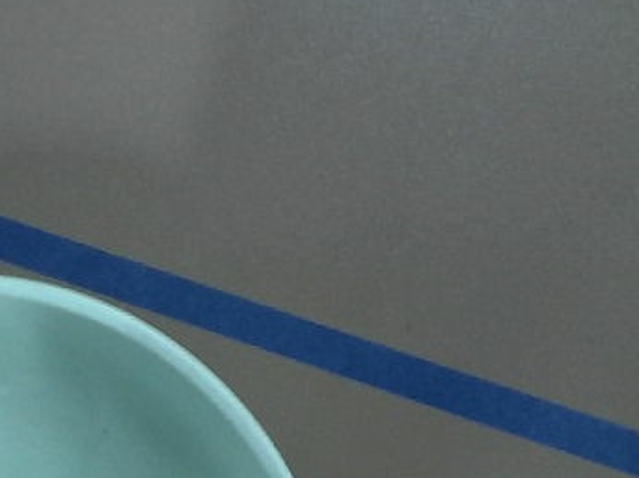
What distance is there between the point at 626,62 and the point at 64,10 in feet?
0.433

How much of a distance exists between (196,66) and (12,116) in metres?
0.045

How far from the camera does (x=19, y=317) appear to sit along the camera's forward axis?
17.5cm

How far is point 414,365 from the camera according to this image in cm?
20.3

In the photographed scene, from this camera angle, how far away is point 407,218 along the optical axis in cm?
20.2

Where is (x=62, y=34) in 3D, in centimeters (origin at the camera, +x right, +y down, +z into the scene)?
(-6.1, -4.8, 19.7)

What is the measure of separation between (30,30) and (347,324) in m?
0.102

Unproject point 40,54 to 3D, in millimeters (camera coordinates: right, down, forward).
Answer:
(-66, -44, 197)

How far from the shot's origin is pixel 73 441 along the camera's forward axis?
7.61 inches

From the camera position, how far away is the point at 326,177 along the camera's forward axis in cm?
20.1

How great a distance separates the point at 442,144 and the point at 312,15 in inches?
1.69

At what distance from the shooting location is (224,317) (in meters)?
0.201

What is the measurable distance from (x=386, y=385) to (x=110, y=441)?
64 millimetres

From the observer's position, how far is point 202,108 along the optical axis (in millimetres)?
199

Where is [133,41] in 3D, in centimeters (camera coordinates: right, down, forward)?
(-4.4, -4.7, 19.7)

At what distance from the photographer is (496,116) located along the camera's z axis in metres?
0.202

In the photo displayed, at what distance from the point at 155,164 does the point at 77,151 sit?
0.019m

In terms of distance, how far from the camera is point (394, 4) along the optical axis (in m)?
0.200
